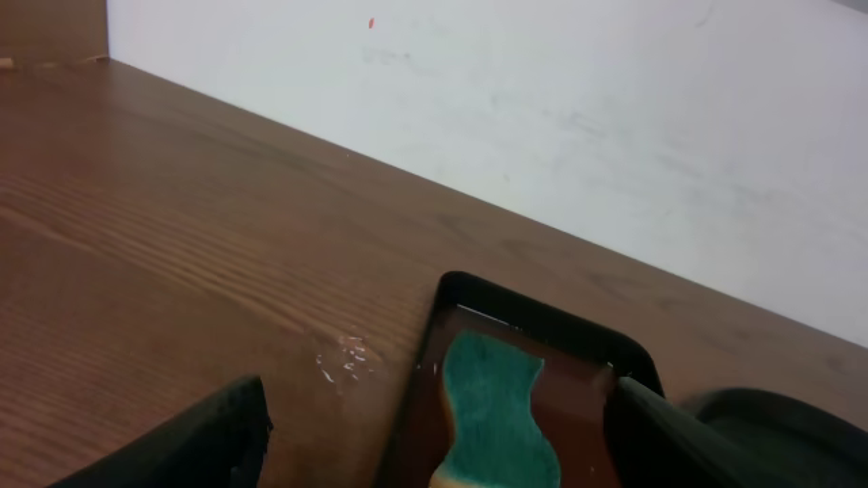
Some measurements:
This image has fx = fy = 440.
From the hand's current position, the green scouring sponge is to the right.
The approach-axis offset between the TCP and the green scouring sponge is 10.4 centimetres.
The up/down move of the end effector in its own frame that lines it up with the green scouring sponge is 15.0 centimetres down.
